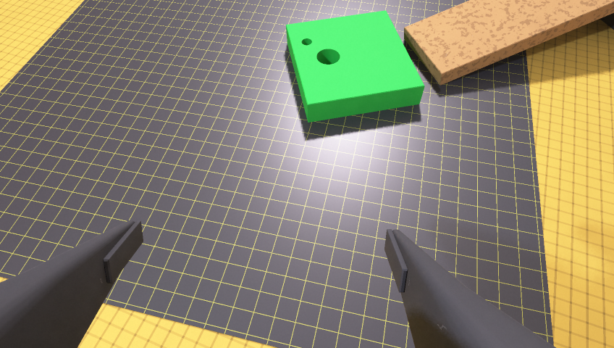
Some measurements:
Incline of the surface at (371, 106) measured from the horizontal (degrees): 90°
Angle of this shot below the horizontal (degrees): 56°
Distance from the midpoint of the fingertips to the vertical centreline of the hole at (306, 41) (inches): 9.1 in
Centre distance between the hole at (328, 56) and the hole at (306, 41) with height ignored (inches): 1.0 in
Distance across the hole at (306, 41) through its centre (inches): 0.3 in
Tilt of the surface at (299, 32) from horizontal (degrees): 0°
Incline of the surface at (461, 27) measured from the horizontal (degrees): 10°
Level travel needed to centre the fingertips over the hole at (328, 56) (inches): 8.4 in
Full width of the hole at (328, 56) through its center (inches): 0.8 in
